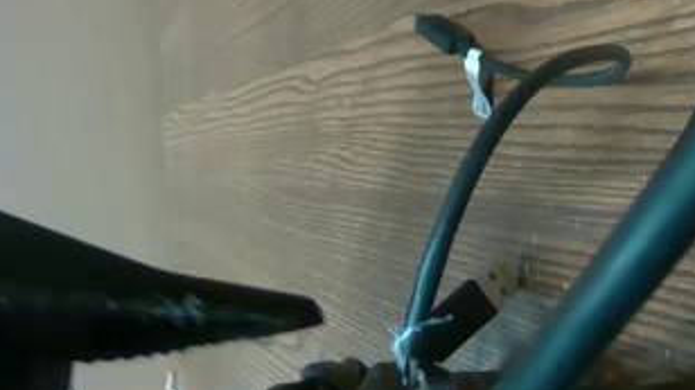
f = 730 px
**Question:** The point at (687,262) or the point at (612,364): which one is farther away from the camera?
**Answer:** the point at (612,364)

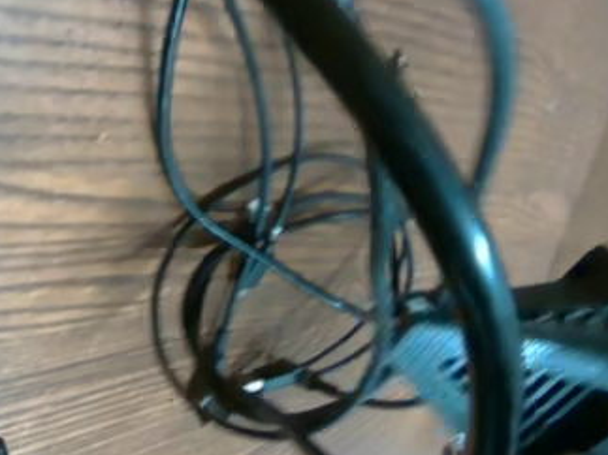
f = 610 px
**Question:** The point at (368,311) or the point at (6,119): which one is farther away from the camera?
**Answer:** the point at (368,311)

